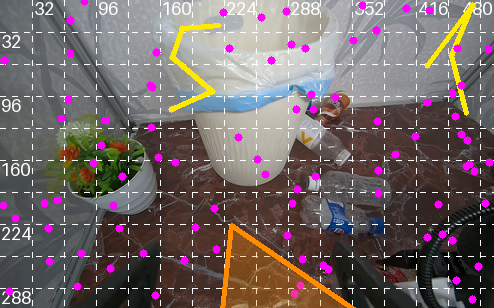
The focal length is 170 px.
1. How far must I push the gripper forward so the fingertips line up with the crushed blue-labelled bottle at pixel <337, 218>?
Roughly 17.8 cm
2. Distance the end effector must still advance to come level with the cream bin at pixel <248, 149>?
Roughly 22.0 cm
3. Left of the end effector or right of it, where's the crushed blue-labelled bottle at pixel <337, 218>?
Right
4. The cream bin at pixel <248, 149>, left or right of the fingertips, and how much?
Right 0.9 cm
